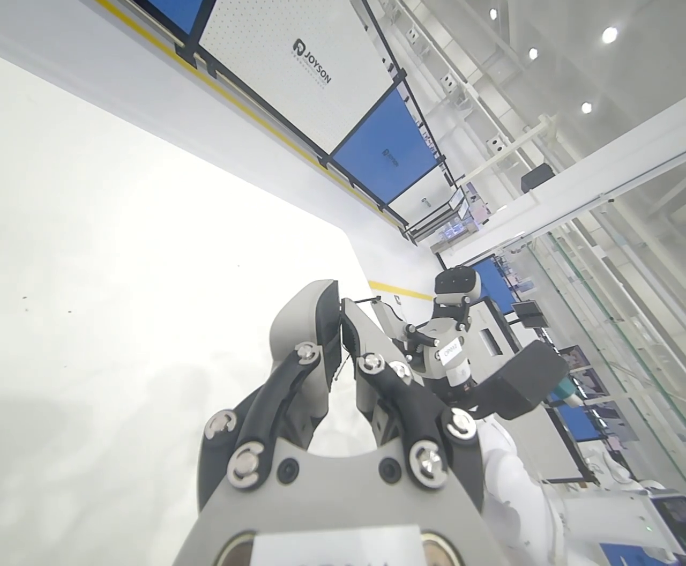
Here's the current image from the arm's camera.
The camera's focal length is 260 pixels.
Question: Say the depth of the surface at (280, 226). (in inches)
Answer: 20.4

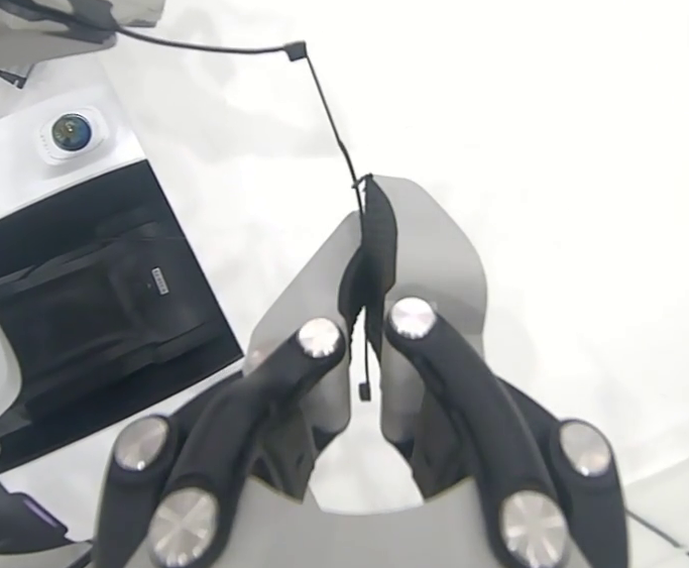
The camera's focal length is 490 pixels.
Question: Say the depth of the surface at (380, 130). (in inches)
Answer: 9.3

